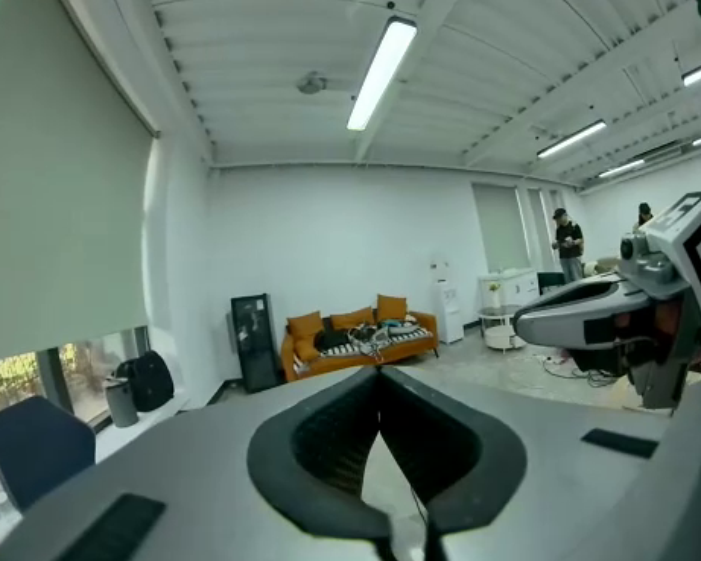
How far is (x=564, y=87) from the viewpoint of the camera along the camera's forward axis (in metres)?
1.536

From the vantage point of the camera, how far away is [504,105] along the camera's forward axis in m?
2.208

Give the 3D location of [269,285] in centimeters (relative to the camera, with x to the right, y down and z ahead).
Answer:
(-113.8, 7.6, 319.9)

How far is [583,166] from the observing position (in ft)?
13.010

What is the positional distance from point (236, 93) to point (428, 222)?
11.124 ft

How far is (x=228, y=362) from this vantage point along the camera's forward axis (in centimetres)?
296.8

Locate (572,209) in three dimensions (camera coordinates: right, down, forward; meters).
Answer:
(6.523, -1.954, 4.707)

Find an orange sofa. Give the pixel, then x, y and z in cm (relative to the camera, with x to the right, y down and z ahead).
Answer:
[403,351], at (63.9, 89.3, 273.8)

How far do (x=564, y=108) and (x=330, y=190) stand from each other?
4.032 m

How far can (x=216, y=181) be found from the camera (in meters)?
3.063

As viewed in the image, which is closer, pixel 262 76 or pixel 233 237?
pixel 262 76

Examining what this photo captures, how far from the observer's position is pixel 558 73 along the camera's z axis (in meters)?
1.403

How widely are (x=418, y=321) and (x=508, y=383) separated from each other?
4.737ft

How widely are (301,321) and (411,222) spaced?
2359 mm

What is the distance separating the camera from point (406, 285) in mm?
3630

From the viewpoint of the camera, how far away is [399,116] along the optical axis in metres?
2.591

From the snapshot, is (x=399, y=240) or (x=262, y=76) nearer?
(x=262, y=76)
